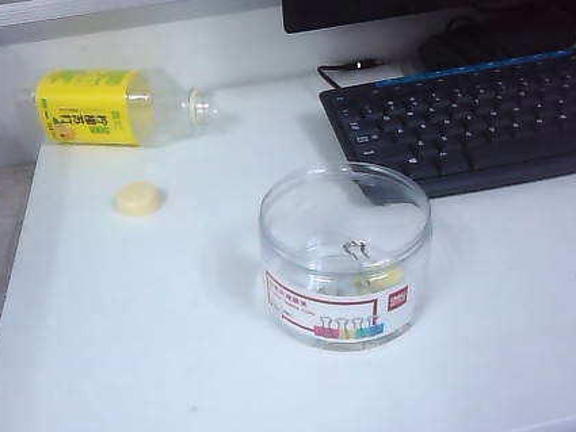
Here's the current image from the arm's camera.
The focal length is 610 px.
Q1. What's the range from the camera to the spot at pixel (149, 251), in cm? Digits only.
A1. 44.2

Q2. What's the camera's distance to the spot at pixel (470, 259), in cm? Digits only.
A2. 41.5

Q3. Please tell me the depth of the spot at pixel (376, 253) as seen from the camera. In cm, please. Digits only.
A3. 42.1

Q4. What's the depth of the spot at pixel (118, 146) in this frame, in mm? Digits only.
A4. 567

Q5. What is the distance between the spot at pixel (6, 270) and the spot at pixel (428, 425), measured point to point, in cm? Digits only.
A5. 38.4

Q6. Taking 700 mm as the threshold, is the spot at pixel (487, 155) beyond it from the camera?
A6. No.

